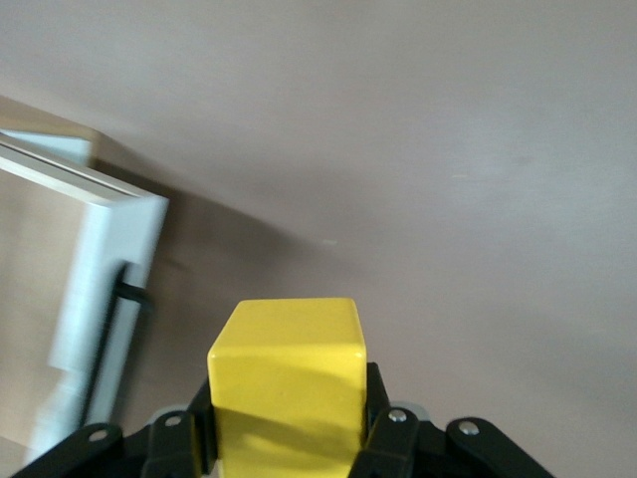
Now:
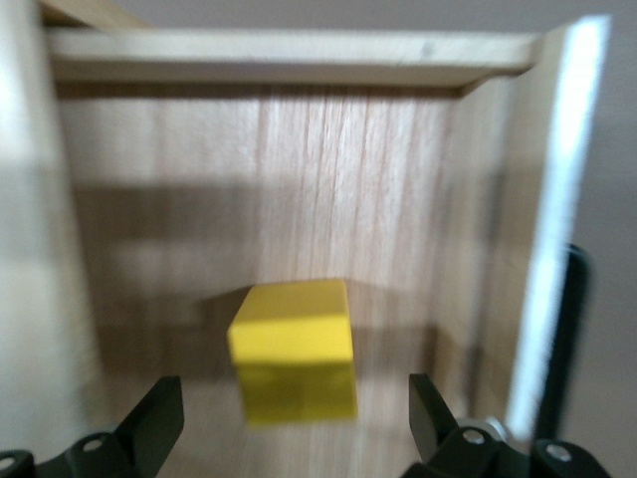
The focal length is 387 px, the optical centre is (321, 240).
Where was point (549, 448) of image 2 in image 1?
on the gripper
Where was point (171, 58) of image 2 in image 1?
out of view
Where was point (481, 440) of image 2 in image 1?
on the gripper
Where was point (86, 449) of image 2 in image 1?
on the gripper
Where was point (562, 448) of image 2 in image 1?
on the gripper
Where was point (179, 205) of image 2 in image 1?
out of view
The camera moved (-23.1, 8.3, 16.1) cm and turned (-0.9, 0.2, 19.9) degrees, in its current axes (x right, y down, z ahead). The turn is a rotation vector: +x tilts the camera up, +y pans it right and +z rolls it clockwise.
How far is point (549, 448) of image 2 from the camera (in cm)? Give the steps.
In image 1: it moves with the camera, so can't triangulate
Estimated depth: about 9.7 cm
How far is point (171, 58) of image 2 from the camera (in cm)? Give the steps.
In image 1: out of view, so can't triangulate
Estimated depth: about 12.5 cm
